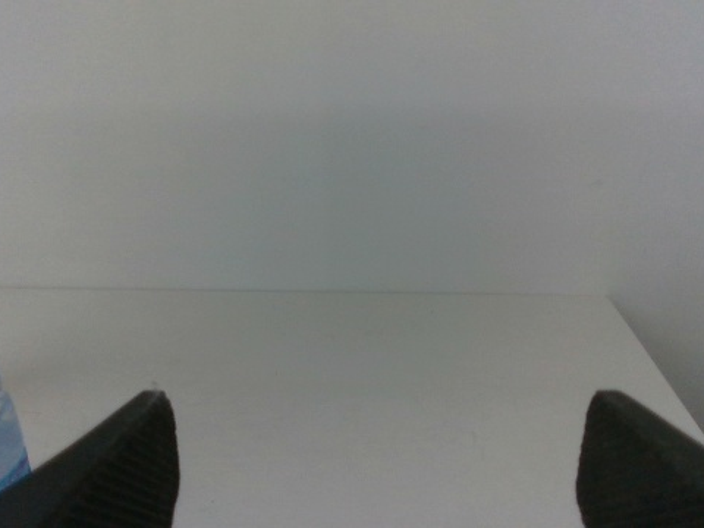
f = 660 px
front-most of point 543,430, point 568,33 ... point 543,430
deeper object, point 85,214 vs point 530,33 ... point 85,214
point 313,60 range from camera (inches) ... 23.1
point-to-point distance point 85,214–point 530,33 (inches) ... 17.7
